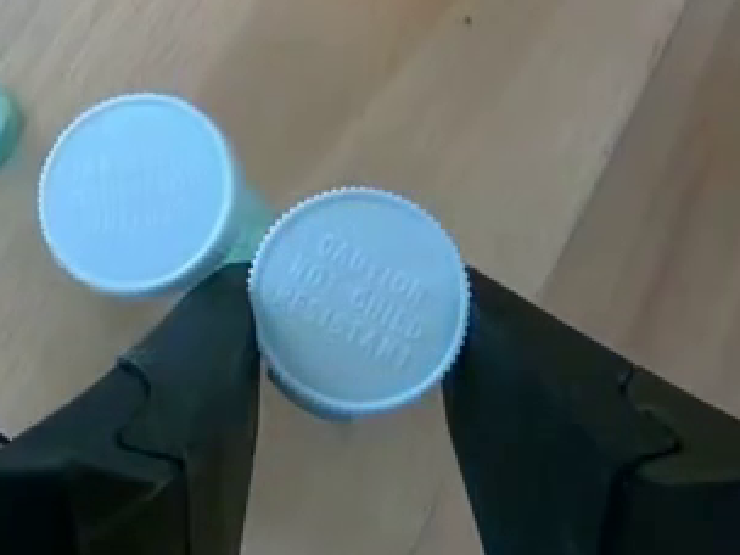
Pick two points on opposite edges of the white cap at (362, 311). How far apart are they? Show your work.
True span ≈ 2.6 cm
Endpoints: (340, 190), (381, 410)
Span in the image = √((381 - 340)² + (410 - 190)²) = 224 px
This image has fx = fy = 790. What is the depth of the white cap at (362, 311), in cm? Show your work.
Depth = focal length × true span / span in the image = 790 × 2.6 / 224 = 9.2 cm
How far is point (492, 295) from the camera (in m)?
0.095
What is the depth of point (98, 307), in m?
0.161
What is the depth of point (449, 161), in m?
0.157
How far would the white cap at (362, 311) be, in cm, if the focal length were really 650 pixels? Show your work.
Depth = focal length × true span / span in the image = 650 × 2.6 / 224 = 7.5 cm
